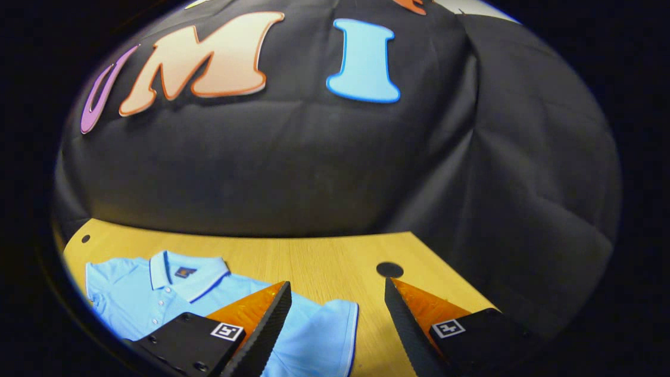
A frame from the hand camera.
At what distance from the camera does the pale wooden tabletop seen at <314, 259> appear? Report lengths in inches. 13.2
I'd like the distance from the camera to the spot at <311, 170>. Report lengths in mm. 373
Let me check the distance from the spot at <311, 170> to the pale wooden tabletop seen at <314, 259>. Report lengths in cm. 19.8
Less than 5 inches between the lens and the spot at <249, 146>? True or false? false
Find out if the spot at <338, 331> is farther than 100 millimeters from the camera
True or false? true
